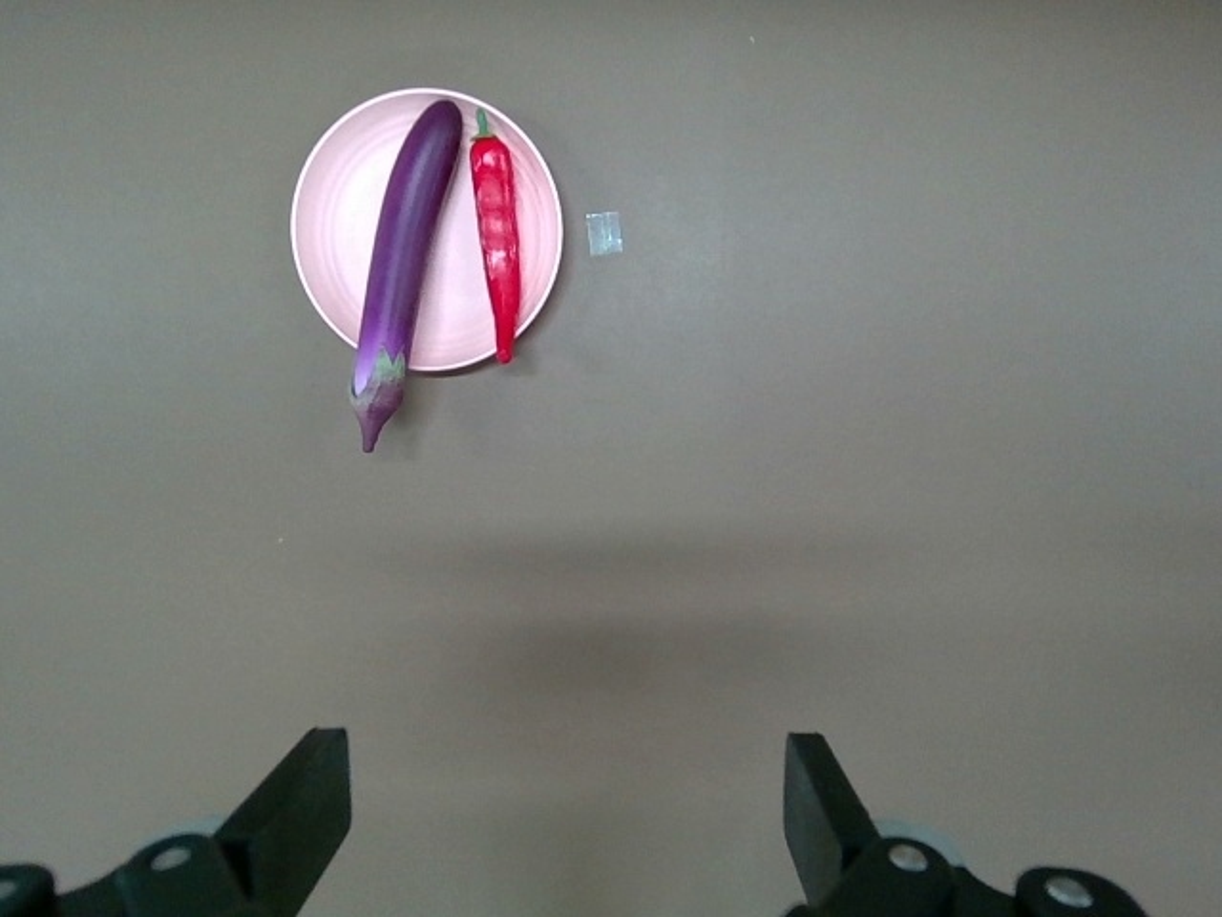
Q1. Pushing the eggplant at (422, 172) leftward: does that bring it nearer the image centre? Return JSON.
A1. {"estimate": "no"}

Q2. If the left and right halves of the photo were swapped, would the eggplant at (422, 172) end up in the right half? Return JSON.
A2. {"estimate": "yes"}

